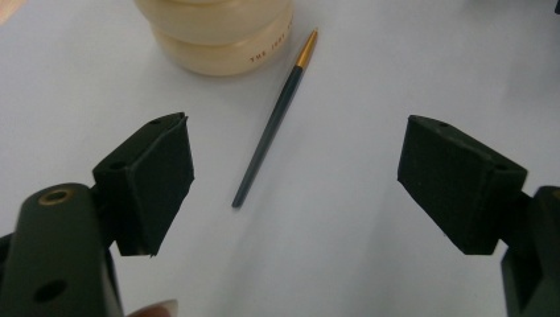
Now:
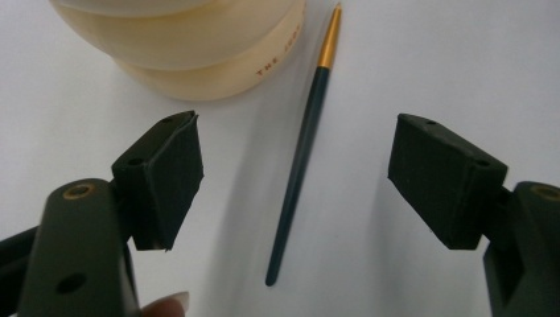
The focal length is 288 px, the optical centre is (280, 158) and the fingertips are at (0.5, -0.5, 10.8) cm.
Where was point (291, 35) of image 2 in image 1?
[277, 38]
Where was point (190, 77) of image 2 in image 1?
[205, 51]
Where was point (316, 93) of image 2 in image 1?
[287, 88]
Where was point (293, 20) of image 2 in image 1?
[280, 28]
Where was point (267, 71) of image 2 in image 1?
[258, 60]
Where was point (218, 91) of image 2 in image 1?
[222, 68]
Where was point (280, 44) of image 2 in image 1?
[269, 42]
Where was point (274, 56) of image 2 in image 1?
[263, 49]
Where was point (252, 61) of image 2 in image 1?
[248, 50]
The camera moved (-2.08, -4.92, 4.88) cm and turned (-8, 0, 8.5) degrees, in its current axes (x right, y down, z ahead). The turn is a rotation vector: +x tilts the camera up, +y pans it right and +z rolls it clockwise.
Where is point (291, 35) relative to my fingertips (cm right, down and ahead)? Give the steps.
Same point in image 1: (277, 38)
Lens distortion: small
Without the rotation = (277, 38) rotated by (8, 0, -8.5) degrees = (255, -10)
Disparity in y = -10 - 35 = -45 px
Pixels from centre = -10 - 158 = -168 px
Depth = (focal length * move down - pixels from centre * move ahead) / disparity = (288 * (-4.92) - (-168) * 4.88) / (-45) = (-1416.96 - (-819.84)) / (-45) = -597.12 / (-45) = 13.3 cm
Right of the camera = (x - centre x) * depth / focal length = (291 - 280) * 13.3 / 288 = 0.5 cm
Down from the camera = (y - centre y) * depth / focal length = (35 - 158) * 13.3 / 288 = -5.7 cm
Offset = (right, down, depth) - fingertips = (0.5, -5.7, 13.3) - (0.5, -0.5, 10.8) = (0.0, -5.2, 2.5) cm
Between the fingers? no
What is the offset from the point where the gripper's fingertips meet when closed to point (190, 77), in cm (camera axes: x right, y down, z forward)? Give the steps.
Same point in image 1: (205, 51)
Lens distortion: small
Without the rotation = (205, 51) rotated by (8, 0, -8.5) degrees = (181, 16)
Disparity in y = 16 - 77 = -61 px
Pixels from centre = 16 - 158 = -142 px
Depth = (focal length * move down - pixels from centre * move ahead) / disparity = (288 * (-4.92) - (-142) * 4.88) / (-61) = (-1416.96 - (-692.96)) / (-61) = -724 / (-61) = 11.9 cm
Right of the camera = (x - centre x) * depth / focal length = (190 - 280) * 11.9 / 288 = -3.7 cm
Down from the camera = (y - centre y) * depth / focal length = (77 - 158) * 11.9 / 288 = -3.3 cm
Offset = (right, down, depth) - fingertips = (-3.7, -3.3, 11.9) - (0.5, -0.5, 10.8) = (-4.2, -2.8, 1.1) cm
Between the fingers? no
